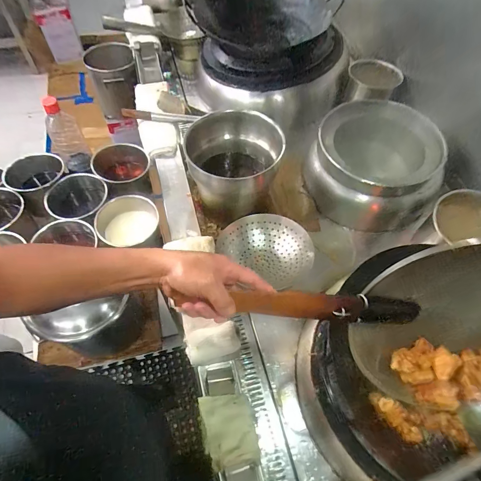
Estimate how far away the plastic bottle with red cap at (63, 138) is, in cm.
78.1
